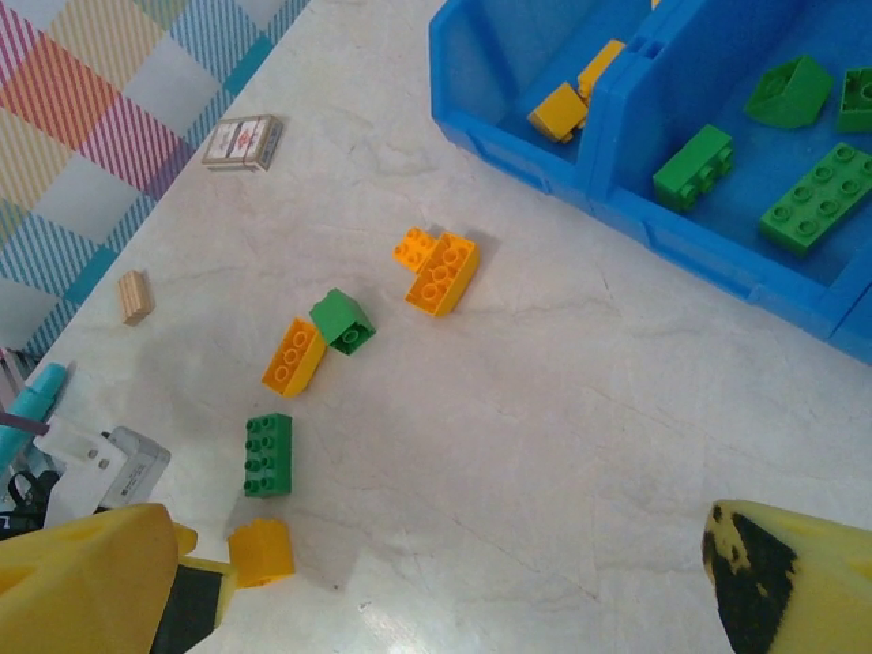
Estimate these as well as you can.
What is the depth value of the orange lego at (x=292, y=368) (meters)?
0.447 meters

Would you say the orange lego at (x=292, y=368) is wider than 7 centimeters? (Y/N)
N

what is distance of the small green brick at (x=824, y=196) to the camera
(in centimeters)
31.0 centimeters

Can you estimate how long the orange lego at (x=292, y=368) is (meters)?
0.063 meters

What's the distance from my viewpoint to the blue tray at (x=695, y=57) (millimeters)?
305 millimeters

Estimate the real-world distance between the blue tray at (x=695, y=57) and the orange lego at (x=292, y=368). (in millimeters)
357 millimeters

